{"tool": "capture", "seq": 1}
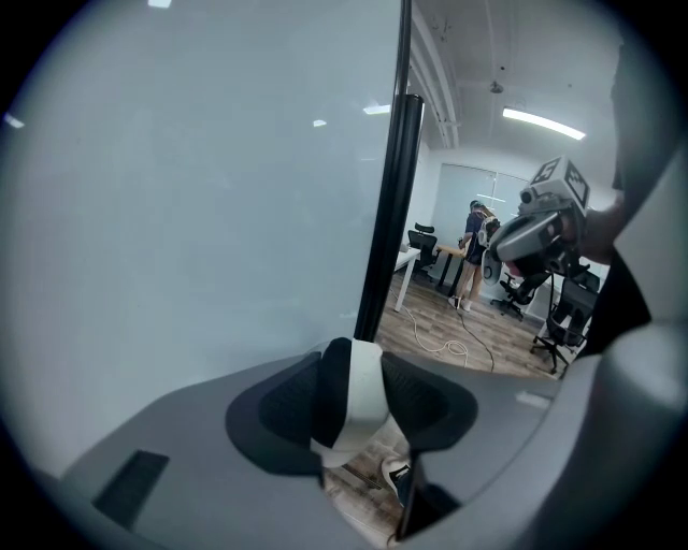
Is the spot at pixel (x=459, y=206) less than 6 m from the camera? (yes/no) yes
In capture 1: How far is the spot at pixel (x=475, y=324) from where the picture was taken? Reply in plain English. Somewhere near 1.764 m.
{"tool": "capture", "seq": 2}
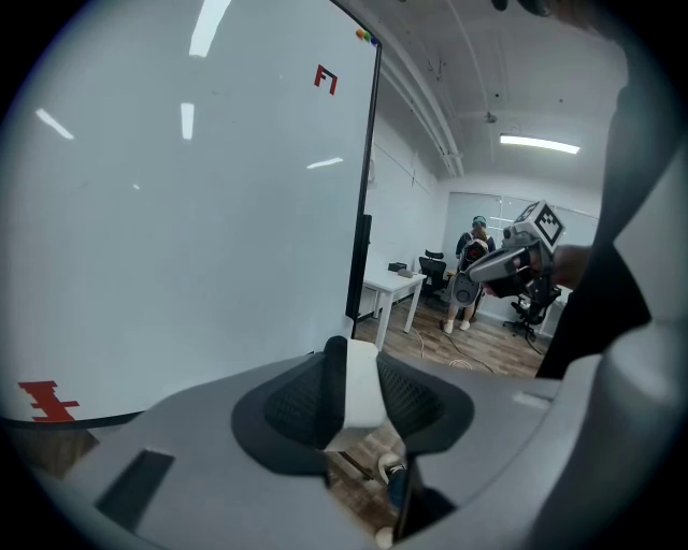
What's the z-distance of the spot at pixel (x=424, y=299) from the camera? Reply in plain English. Roughly 2.999 m from the viewpoint.
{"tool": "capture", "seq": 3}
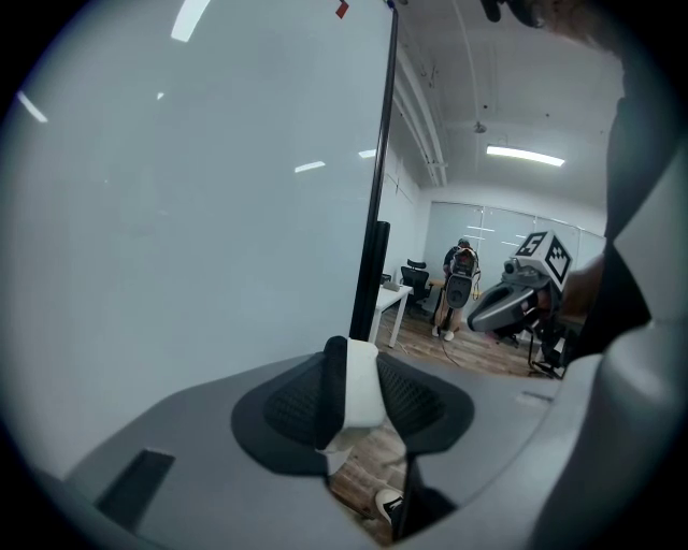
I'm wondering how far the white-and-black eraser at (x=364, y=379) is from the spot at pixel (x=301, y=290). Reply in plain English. That's roughly 0.078 m.
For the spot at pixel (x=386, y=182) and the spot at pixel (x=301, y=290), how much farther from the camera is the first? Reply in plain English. The spot at pixel (x=386, y=182) is farther by 1.821 m.
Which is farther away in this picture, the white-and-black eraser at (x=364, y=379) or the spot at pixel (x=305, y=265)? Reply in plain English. Looks like the spot at pixel (x=305, y=265).
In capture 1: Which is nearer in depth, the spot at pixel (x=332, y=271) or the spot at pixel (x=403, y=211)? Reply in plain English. It looks like the spot at pixel (x=332, y=271) is nearer.
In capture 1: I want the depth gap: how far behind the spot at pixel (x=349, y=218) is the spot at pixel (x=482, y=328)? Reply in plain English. by 1.613 m
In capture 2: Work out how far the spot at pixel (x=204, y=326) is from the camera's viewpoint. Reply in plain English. Maybe 0.176 m.
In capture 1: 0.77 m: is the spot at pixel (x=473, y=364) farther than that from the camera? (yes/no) yes
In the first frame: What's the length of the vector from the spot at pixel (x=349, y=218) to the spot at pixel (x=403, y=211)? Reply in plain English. They're about 0.068 m apart.
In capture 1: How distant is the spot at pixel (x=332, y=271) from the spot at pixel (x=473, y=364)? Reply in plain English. I get 1.868 m.
